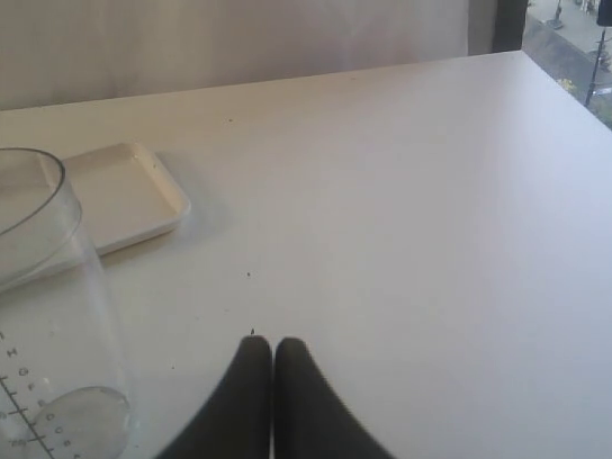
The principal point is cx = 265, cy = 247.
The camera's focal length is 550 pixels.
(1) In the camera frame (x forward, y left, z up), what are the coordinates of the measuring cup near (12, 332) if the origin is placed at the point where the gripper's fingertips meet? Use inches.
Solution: 3.6, 3.8, 0.0
